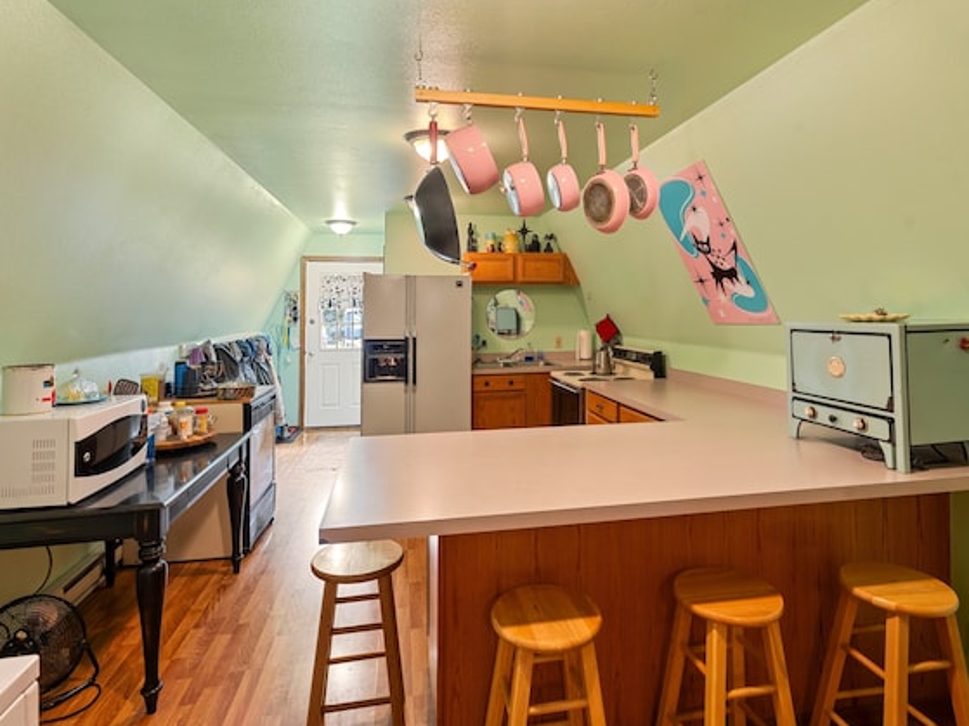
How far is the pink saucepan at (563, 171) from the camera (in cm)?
177.8
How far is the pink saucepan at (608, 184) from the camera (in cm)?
180.1
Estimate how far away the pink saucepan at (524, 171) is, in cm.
174.7
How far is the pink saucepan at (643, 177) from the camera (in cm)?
186.5
